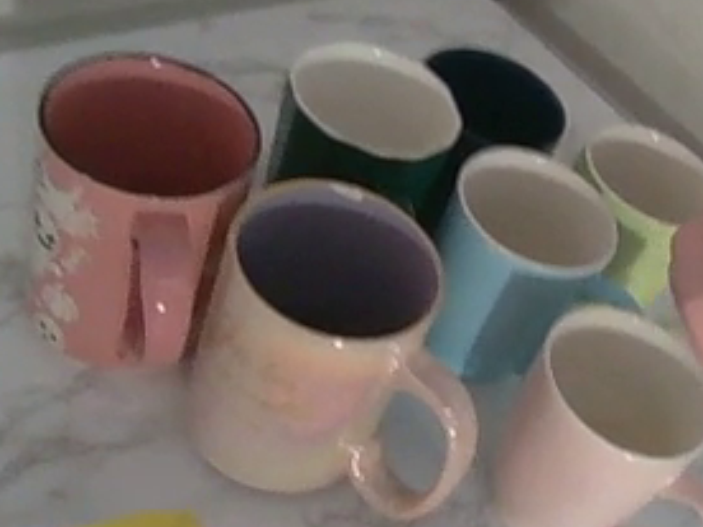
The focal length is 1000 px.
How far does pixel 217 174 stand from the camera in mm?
452

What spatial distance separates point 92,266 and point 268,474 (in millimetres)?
114

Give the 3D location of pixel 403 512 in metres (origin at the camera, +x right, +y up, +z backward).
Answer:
(0.023, -0.107, -0.429)

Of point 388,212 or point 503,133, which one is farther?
point 503,133

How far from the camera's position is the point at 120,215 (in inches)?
15.63

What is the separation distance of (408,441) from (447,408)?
0.356 feet

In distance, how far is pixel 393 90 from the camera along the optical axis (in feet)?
1.658

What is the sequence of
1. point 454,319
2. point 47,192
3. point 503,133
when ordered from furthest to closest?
point 503,133
point 454,319
point 47,192

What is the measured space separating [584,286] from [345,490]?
0.145 metres

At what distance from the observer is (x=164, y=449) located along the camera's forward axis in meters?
0.456

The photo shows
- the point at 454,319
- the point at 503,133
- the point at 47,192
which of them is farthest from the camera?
the point at 503,133

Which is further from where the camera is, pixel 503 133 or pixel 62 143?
pixel 503 133

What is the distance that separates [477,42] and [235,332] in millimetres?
436

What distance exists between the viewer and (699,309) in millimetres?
293

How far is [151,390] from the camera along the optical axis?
1.556 feet

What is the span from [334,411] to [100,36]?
0.346m

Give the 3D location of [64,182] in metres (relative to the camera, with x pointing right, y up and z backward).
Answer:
(-0.107, 0.031, -0.398)

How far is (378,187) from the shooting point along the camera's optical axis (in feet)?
1.523

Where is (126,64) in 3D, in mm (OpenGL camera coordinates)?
(-94, 84, -442)

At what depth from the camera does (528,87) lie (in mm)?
582

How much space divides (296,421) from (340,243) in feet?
0.259

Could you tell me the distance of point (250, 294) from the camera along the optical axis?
0.376 metres
